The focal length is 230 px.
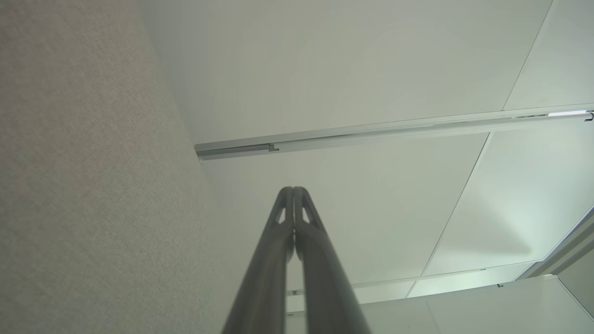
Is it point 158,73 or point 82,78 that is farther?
point 158,73

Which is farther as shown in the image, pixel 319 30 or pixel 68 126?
pixel 319 30

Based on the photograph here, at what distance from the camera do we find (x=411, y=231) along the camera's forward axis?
3.419ft

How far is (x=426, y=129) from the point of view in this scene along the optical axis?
2.387 ft

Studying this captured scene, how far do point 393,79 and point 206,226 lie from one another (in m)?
0.605

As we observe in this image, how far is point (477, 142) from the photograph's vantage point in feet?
2.515

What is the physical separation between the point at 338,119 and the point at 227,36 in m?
0.382

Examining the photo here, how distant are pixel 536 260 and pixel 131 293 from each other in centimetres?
186.1

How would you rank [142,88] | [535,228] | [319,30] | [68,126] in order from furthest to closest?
[535,228]
[319,30]
[142,88]
[68,126]

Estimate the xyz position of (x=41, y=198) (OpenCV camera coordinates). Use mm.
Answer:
(-161, 24, 135)

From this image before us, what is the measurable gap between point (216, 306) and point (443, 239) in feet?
3.616

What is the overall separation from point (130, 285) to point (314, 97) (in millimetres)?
580

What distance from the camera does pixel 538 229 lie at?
1092 millimetres

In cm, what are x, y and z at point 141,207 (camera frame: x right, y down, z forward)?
(-16.0, 4.8, 23.3)

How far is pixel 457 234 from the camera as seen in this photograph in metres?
1.081

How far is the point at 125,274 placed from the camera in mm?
200

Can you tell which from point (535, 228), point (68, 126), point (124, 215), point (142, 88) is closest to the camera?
point (68, 126)

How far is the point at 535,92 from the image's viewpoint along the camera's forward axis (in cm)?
66.6

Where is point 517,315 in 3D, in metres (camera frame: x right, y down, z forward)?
(1.202, 0.841, 1.169)

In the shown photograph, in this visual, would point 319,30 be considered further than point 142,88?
Yes

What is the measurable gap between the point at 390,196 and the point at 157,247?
0.834 m

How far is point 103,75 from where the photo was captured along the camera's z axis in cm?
20.1

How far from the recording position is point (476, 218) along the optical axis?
101.8 cm
